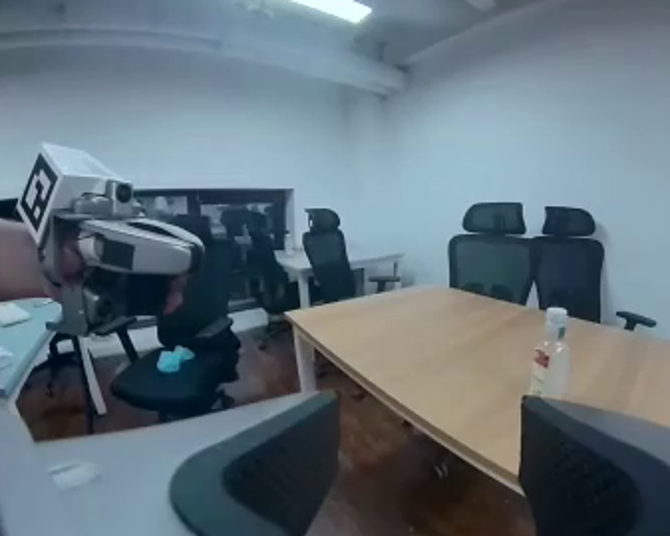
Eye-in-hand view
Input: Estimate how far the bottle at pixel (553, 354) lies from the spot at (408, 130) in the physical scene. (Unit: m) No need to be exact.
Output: 2.14 m
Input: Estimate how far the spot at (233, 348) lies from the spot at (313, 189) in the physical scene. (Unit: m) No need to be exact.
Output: 1.77 m
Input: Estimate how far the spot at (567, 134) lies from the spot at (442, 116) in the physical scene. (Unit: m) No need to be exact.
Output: 0.92 m
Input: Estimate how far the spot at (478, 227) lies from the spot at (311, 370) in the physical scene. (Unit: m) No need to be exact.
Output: 0.94 m
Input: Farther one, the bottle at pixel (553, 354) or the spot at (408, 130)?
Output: the spot at (408, 130)
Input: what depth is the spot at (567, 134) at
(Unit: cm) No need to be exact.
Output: 114 cm
